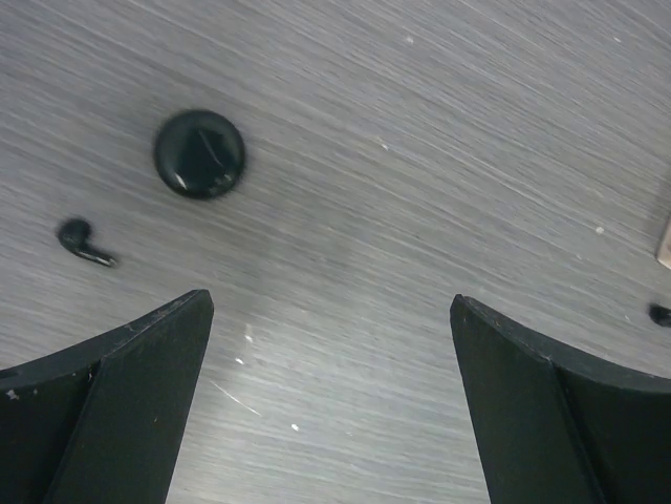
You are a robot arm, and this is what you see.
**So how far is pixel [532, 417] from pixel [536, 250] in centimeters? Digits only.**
23.4

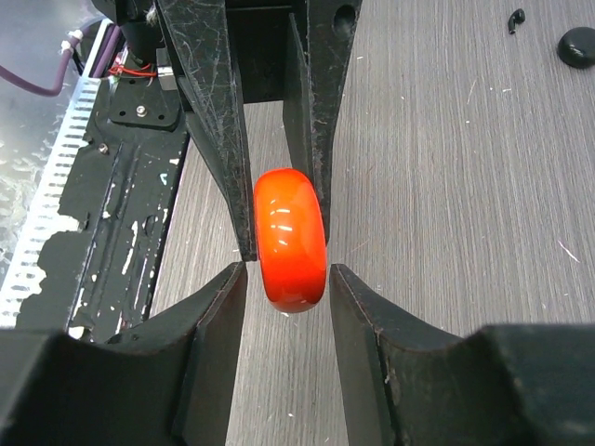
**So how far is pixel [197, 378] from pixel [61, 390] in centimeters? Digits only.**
4.1

